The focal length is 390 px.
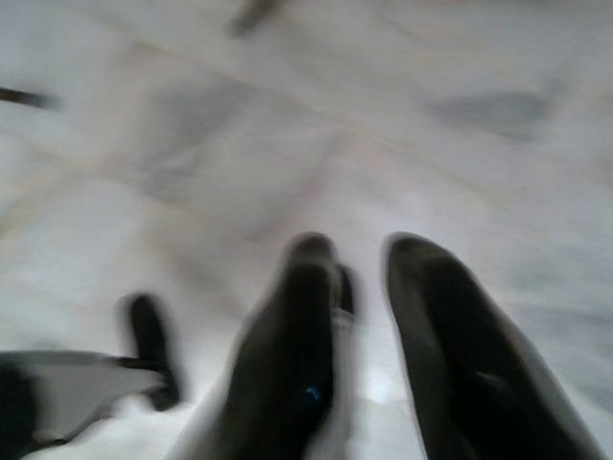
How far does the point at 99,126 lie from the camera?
757 millimetres

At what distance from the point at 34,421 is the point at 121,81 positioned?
0.660 meters

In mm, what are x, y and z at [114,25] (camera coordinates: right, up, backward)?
(-392, 412, -780)

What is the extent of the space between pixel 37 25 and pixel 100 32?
138mm

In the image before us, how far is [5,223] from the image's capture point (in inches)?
29.41

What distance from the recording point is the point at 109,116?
0.757 metres

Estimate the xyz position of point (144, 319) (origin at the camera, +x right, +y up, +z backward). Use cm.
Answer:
(-23.7, -13.6, -56.1)

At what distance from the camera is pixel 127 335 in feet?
1.882

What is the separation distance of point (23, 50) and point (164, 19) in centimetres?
30.6

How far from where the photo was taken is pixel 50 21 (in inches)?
31.28

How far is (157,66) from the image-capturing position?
0.759 metres

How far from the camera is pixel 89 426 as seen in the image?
34.4 centimetres

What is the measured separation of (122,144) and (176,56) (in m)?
0.205

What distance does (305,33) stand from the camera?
0.731 m

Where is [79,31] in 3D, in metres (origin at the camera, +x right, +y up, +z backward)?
(-0.468, 0.404, -0.787)

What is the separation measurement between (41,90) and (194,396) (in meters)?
0.680

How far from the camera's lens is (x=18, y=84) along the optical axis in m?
0.787

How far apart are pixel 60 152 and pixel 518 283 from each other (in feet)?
2.829
